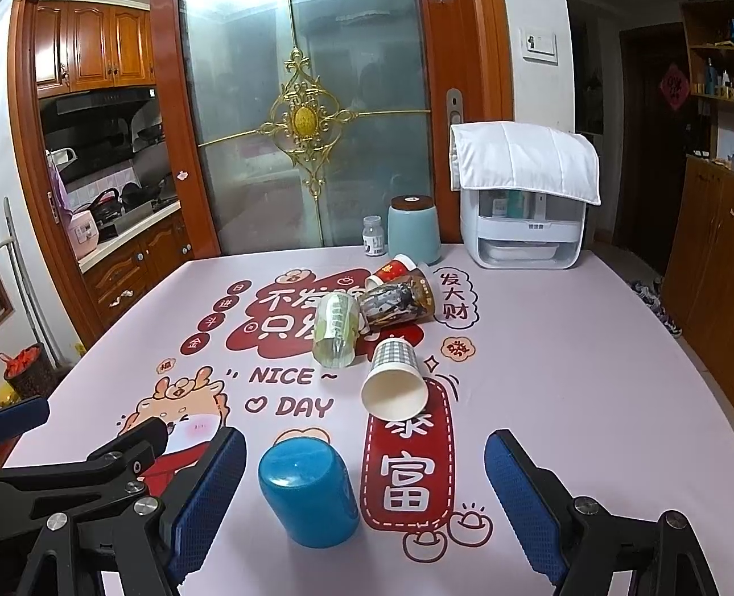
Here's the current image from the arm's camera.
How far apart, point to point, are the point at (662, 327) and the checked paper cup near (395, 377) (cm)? About 53.1 cm apart.
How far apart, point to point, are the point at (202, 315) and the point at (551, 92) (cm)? About 91.7 cm apart.
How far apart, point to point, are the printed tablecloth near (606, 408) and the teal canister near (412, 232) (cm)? About 48.2 cm apart.
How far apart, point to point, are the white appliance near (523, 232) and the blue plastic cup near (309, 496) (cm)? About 60.8 cm apart.
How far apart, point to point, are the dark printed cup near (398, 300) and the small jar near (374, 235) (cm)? About 30.8 cm apart.
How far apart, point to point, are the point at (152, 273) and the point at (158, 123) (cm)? About 120.4 cm apart.
